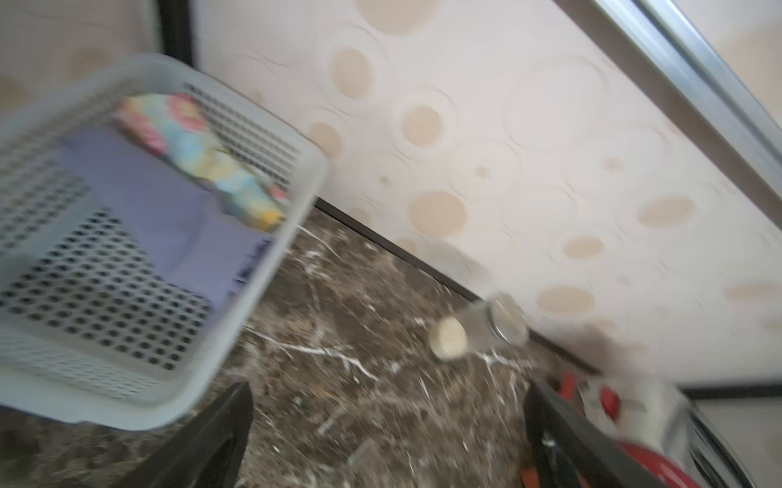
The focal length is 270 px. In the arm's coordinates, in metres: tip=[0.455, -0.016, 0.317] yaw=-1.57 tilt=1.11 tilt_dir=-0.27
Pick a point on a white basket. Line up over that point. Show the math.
White basket: pixel (110, 356)
Spot straight below the gripper: (263, 422)
Error right in the picture ≈ -0.163 m
Error up in the picture ≈ 0.052 m
Picture right, in the arm's axes = (cos(yaw), sin(yaw)) = (cos(-1.57), sin(-1.57)) = (0.001, -1.000)
Picture up, in the arm's axes = (-sin(yaw), cos(yaw)) = (1.000, 0.001)
Move = error right × picture right + error up × picture up = -0.163 × (0.001, -1.000) + 0.052 × (1.000, 0.001) = (0.052, 0.163) m
Goal = tip + move = (0.455, -0.016) + (0.052, 0.163) = (0.507, 0.147) m
Distance to move = √(0.052² + 0.163²) = 0.171 m
Lined up before moving (within 0.02 m)? 0.171 ≥ 0.02, so no
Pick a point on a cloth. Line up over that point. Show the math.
Cloth: pixel (164, 120)
Spot straight below the gripper: (263, 422)
Error right in the picture ≈ -0.192 m
Error up in the picture ≈ 0.288 m
Picture right, in the arm's axes = (cos(yaw), sin(yaw)) = (cos(-1.57), sin(-1.57)) = (0.001, -1.000)
Picture up, in the arm's axes = (-sin(yaw), cos(yaw)) = (1.000, 0.001)
Move = error right × picture right + error up × picture up = -0.192 × (0.001, -1.000) + 0.288 × (1.000, 0.001) = (0.288, 0.192) m
Goal = tip + move = (0.455, -0.016) + (0.288, 0.192) = (0.743, 0.176) m
Distance to move = √(0.288² + 0.192²) = 0.346 m
Lined up before moving (within 0.02 m)? 0.346 ≥ 0.02, so no
